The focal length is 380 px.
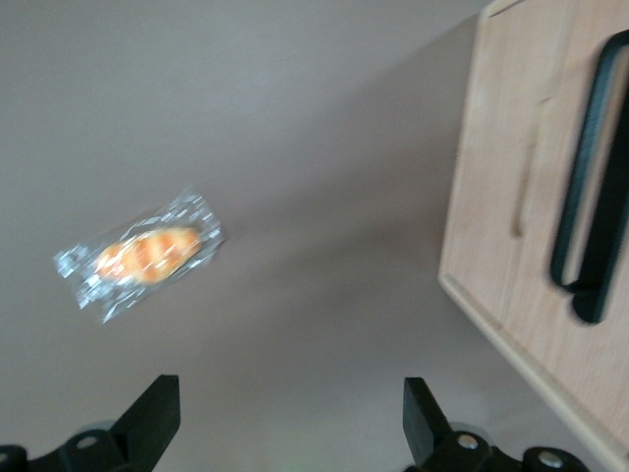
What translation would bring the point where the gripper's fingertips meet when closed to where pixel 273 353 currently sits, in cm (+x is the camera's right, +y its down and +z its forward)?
(-4.7, 10.0, 35.5)

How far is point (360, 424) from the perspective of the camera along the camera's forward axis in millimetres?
565

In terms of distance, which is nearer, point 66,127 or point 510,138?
point 510,138

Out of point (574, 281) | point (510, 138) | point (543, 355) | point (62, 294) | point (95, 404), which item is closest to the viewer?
point (574, 281)

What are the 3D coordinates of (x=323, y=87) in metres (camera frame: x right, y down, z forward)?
(0.008, -0.178, 0.439)

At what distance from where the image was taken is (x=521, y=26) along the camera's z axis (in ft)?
1.180

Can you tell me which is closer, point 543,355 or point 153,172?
point 543,355

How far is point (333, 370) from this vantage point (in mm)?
536

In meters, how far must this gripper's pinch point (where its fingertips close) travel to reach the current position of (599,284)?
0.214

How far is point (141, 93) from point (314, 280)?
0.300 meters

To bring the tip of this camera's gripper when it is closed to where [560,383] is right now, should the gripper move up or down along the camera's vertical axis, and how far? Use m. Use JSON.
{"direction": "down", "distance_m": 0.054}

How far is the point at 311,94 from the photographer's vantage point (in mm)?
441

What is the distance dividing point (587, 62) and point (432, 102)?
7.64 inches

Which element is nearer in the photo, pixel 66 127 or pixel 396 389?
pixel 66 127

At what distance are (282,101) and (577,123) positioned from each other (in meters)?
0.293

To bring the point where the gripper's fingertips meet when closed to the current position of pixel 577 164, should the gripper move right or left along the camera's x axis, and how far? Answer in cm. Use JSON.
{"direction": "right", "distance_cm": 19.0}

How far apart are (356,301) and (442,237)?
144 millimetres

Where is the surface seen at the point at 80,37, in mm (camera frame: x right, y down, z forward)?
(-249, -214, 398)

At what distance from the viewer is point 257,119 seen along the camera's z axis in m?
0.444

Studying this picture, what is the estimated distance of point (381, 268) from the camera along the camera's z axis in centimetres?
51.2

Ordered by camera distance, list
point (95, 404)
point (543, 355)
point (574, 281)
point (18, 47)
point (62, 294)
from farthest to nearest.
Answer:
point (95, 404)
point (62, 294)
point (18, 47)
point (543, 355)
point (574, 281)

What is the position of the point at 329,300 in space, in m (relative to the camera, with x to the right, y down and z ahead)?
(0.017, 0.079, 0.512)

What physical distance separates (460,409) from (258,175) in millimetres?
454

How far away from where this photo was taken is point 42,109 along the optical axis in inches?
16.21

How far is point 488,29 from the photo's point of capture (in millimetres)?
423

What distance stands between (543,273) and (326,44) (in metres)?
0.324

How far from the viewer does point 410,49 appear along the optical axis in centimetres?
43.5
